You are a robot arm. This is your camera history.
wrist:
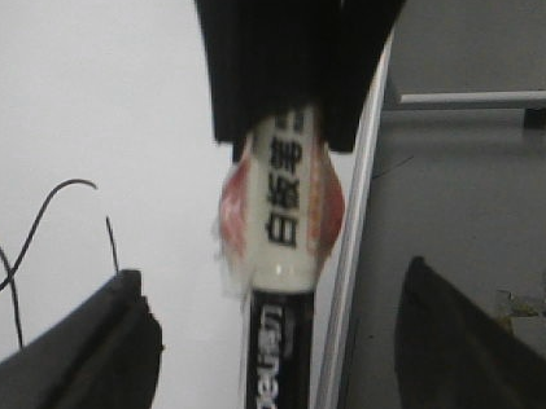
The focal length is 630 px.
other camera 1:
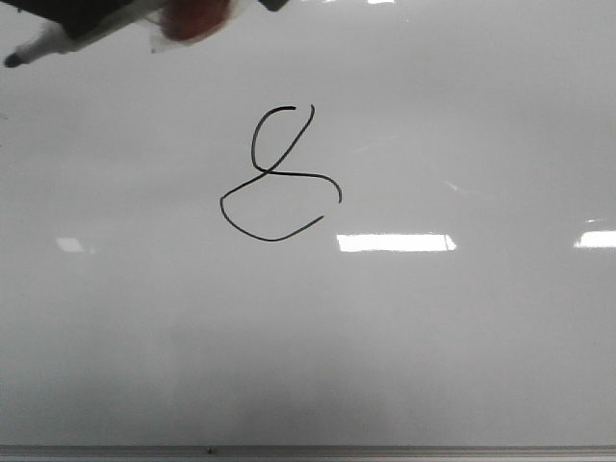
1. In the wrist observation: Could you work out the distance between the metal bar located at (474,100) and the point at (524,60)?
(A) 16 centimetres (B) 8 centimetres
(A)
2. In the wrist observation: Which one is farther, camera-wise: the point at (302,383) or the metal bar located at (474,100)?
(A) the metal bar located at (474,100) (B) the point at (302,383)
(A)
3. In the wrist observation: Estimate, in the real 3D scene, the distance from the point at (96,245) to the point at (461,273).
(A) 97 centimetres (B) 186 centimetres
(A)
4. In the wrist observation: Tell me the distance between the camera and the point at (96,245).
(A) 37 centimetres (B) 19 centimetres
(A)
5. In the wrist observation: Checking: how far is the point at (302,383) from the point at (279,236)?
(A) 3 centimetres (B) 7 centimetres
(A)
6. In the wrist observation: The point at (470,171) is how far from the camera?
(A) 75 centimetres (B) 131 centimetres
(B)
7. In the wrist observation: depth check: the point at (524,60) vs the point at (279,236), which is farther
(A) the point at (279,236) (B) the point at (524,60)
(B)
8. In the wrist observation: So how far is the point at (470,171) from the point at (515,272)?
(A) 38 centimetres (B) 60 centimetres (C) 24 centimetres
(C)
